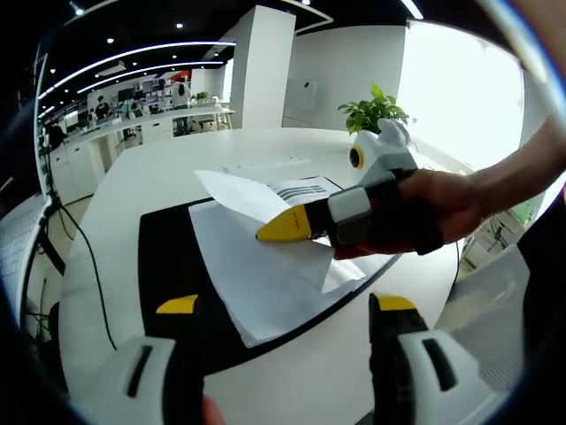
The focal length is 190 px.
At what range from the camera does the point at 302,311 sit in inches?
7.98

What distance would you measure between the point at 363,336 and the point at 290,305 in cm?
10.2

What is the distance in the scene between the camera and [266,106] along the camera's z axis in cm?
263.1

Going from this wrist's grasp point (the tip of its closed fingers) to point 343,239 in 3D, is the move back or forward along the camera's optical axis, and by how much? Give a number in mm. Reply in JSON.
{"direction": "forward", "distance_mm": 39}

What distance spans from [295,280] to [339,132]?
1443mm

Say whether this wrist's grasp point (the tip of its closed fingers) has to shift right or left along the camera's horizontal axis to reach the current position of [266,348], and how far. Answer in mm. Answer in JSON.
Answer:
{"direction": "left", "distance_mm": 24}

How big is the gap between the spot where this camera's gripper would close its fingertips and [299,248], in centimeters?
5.8

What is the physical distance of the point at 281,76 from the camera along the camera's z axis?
95.05 inches

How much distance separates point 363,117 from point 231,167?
0.67 metres

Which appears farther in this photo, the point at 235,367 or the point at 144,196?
the point at 144,196

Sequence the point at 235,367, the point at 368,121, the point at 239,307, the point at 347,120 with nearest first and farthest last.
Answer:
the point at 235,367 → the point at 239,307 → the point at 368,121 → the point at 347,120

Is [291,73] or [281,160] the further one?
[291,73]

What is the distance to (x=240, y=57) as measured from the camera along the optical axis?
206.4cm

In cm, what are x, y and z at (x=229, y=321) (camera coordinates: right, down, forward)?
(-6.5, 12.5, 18.2)

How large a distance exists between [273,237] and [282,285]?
0.10m

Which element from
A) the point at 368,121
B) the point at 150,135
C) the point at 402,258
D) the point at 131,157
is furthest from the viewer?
the point at 150,135

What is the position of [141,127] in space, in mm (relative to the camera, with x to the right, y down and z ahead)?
(-1670, -994, 1518)

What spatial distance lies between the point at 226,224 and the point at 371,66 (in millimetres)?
2998

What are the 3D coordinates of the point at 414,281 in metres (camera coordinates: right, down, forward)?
(0.223, 0.119, 0.251)

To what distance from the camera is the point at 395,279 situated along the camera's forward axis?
0.835ft

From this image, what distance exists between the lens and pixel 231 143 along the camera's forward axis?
737mm

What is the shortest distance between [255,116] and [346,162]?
2436 mm

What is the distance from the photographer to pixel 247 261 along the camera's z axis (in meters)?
0.26

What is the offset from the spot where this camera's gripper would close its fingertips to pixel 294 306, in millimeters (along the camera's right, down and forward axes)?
(7, 56, 91)

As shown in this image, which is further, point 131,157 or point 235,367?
point 131,157

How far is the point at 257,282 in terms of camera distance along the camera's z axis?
230mm

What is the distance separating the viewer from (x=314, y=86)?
8.839 feet
